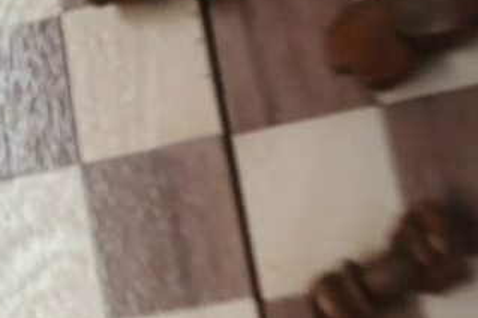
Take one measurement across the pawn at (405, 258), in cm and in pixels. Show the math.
Real size ≈ 2.8 cm
Edge pixels: (308, 300), (460, 235)
Apparent size = √((460 − 308)² + (300 − 235)²) = 165 px
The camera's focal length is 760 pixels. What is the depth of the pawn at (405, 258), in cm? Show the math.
Distance from the camera = focal length × real size / apparent size = 760 × 2.8 / 165 = 12.9 cm
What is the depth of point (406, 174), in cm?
13.8
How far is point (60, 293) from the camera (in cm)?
14.1
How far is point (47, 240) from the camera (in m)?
0.143
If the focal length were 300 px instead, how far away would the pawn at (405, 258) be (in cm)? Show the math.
Distance from the camera = focal length × real size / apparent size = 300 × 2.8 / 165 = 5.1 cm
